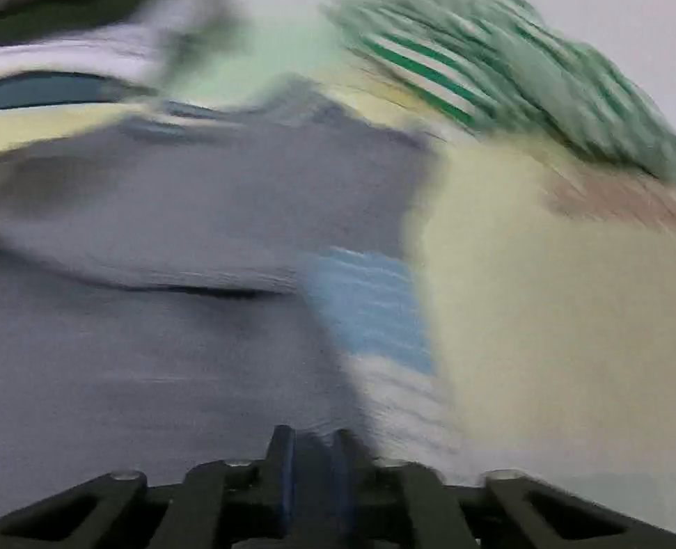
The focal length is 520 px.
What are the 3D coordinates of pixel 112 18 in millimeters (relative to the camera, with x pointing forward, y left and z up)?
(376, 190, 224)

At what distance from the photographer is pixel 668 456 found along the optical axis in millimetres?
188

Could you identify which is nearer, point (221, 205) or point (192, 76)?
point (221, 205)

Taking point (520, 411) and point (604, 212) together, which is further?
point (604, 212)

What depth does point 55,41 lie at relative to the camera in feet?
1.281

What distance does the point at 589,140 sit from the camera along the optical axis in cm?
35.4

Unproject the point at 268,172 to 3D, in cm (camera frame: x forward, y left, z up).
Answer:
(31.6, 4.3, 6.4)

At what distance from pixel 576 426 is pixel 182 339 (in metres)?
0.170

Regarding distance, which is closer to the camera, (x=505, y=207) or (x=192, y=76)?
(x=505, y=207)

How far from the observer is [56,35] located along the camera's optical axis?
385 millimetres

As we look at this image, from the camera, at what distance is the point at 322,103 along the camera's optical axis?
35.9 cm

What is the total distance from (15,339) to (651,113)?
457 millimetres

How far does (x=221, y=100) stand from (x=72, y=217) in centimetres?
21.3

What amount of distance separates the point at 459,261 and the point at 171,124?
0.230 meters

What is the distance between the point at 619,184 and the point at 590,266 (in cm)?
13.4

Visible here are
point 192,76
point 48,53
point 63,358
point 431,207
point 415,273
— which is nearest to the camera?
point 63,358

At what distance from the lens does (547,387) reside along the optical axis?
0.216 metres

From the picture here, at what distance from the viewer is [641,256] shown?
0.998ft

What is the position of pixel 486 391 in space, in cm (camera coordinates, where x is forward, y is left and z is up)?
(21.2, -6.4, -4.9)

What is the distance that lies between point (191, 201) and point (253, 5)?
40.9 centimetres

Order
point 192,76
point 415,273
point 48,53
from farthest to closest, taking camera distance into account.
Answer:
point 192,76
point 48,53
point 415,273

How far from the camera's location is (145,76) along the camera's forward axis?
1.329 ft

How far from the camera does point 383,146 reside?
1.156 feet
